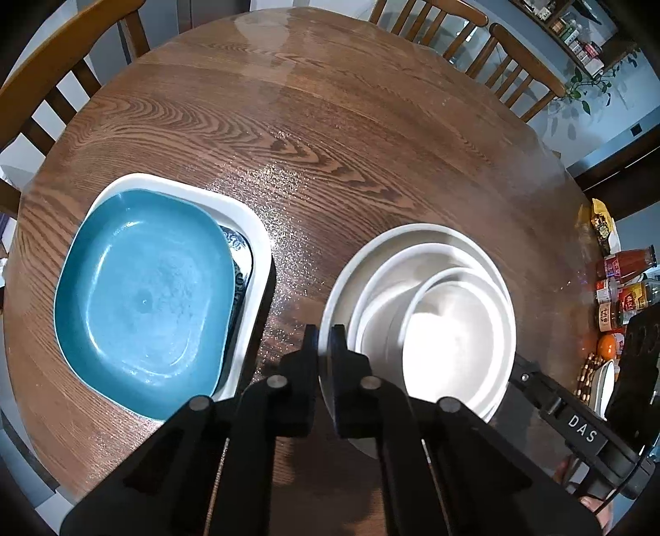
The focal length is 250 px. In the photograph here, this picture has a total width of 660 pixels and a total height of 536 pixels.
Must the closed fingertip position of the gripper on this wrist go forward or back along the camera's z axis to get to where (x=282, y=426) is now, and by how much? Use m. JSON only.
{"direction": "back", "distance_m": 0.068}

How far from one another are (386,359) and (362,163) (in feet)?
0.527

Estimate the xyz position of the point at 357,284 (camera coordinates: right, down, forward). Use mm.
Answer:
(12, 7, 117)

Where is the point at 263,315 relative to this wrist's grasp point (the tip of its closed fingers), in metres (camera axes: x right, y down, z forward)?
(-0.043, -0.006, 0.024)

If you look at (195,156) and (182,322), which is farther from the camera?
(195,156)

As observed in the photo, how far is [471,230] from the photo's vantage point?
217 mm

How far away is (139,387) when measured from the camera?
10.9 centimetres

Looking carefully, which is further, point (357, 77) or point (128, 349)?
point (357, 77)

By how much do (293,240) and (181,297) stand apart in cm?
8.2

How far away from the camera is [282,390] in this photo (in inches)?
2.81

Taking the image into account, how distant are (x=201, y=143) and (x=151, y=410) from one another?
7.77 inches

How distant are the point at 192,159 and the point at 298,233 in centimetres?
10.7

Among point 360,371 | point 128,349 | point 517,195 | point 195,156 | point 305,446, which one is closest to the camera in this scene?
point 360,371

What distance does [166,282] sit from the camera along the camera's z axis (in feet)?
0.425

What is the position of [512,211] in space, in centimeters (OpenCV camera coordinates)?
(22.3, -7.2, 24.8)

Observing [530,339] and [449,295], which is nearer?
[449,295]

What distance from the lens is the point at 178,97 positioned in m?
0.174

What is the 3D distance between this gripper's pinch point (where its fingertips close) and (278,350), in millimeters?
42

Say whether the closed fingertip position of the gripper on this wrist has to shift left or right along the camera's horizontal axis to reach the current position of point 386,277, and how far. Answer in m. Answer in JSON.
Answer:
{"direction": "right", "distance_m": 0.027}

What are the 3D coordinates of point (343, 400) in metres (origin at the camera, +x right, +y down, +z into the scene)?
(0.004, 0.040, 0.070)

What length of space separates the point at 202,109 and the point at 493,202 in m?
0.319

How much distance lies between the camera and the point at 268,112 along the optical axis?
0.631 ft

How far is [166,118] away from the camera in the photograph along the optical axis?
0.547 ft

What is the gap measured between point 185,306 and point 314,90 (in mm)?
232

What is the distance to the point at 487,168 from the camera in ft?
0.831

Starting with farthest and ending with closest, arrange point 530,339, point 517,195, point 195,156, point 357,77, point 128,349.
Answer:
1. point 517,195
2. point 357,77
3. point 530,339
4. point 195,156
5. point 128,349

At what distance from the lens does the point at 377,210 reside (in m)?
0.193
